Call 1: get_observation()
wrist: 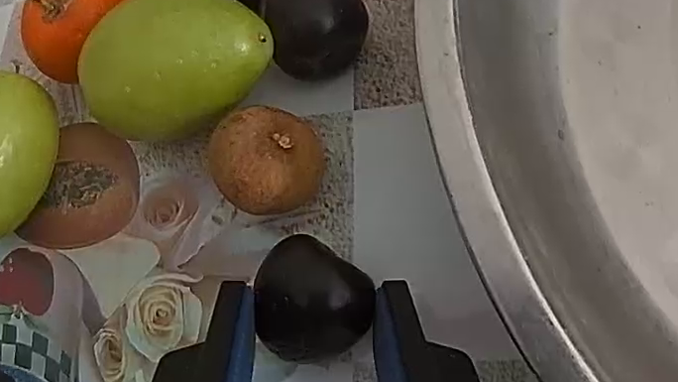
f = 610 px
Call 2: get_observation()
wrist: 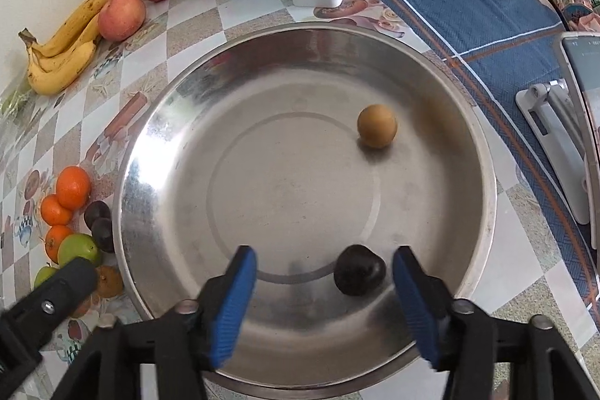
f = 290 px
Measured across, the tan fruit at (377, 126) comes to 0.9 inches.
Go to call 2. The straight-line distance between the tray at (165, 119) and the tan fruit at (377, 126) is 5.9 inches.
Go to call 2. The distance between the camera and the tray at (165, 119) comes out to 7.3 inches.
